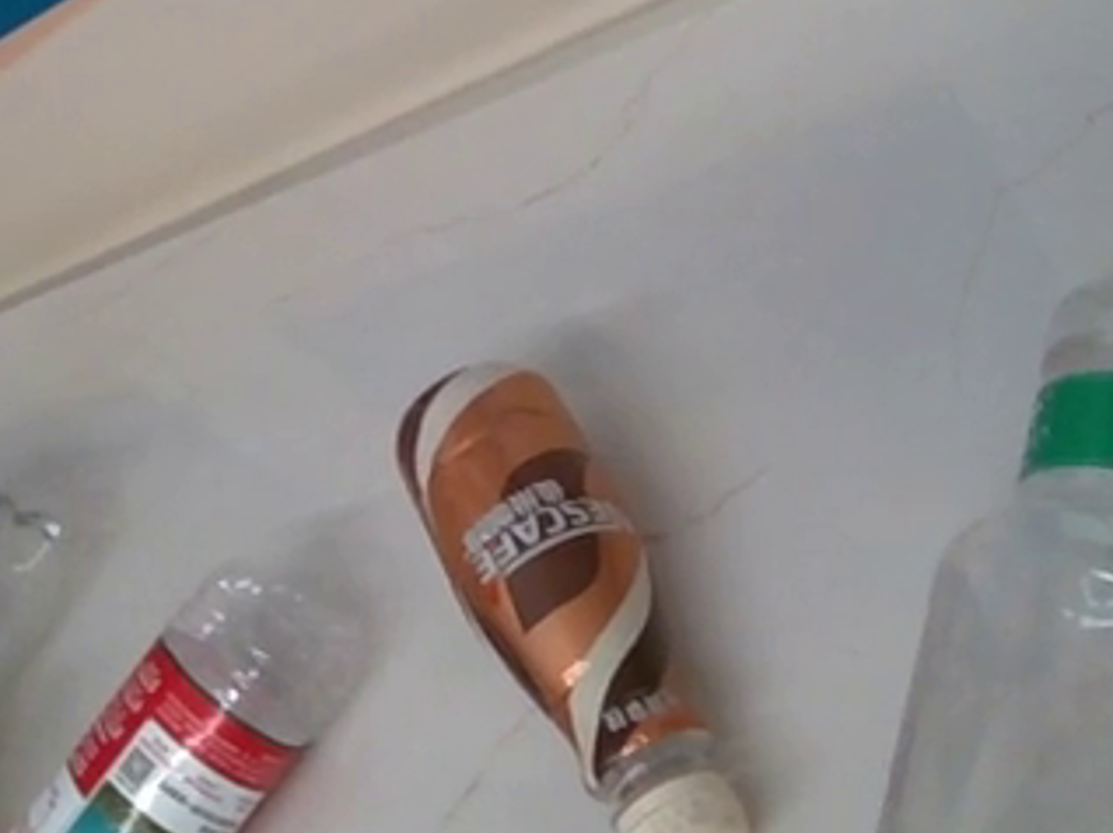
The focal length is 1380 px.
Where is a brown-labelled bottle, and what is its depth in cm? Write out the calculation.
Pixel: (547, 561)
Opposite edges: (502, 661), (649, 587)
Apparent span = √((649 - 502)² + (661 - 587)²) = 165 px
True span ≈ 4.7 cm
Depth = focal length · true span / apparent span = 1380 · 4.7 / 165 = 39.3 cm
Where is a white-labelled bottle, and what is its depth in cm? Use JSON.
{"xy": [1083, 652], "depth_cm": 29.1}
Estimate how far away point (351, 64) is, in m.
0.644
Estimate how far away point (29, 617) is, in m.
0.627
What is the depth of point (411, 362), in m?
0.555
